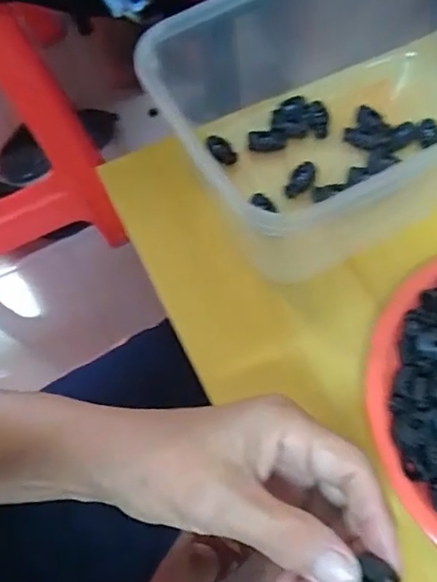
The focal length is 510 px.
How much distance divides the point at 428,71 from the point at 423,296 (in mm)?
219

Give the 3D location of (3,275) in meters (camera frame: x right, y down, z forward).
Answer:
(-0.382, -0.024, 0.975)

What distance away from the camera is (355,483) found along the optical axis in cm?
20.2

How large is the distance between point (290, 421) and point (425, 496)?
0.09 metres

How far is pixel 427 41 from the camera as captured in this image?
0.41 m

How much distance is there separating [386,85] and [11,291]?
0.78 metres

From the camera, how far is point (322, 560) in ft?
0.64

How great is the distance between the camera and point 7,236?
864mm

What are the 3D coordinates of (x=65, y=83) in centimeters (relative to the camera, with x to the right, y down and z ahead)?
(-34.4, -47.1, 125.7)

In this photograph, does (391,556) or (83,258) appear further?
(83,258)

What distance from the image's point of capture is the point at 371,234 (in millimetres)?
322

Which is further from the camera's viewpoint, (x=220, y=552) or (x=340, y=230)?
(x=220, y=552)

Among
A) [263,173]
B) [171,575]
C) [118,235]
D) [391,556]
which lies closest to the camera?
[391,556]

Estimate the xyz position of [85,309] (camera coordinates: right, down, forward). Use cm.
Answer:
(-24.9, 3.8, 100.9)

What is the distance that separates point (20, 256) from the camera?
3.232 feet

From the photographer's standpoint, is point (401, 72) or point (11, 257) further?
point (11, 257)

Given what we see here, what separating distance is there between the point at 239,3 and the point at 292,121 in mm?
82

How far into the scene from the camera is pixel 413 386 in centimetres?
26.5

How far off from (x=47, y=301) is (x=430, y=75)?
2.597ft

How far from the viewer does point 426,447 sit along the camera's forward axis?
0.806 feet

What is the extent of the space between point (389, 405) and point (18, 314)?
33.79 inches

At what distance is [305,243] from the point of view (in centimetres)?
31.7

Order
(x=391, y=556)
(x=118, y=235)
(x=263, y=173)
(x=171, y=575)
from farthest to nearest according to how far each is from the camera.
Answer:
1. (x=118, y=235)
2. (x=171, y=575)
3. (x=263, y=173)
4. (x=391, y=556)
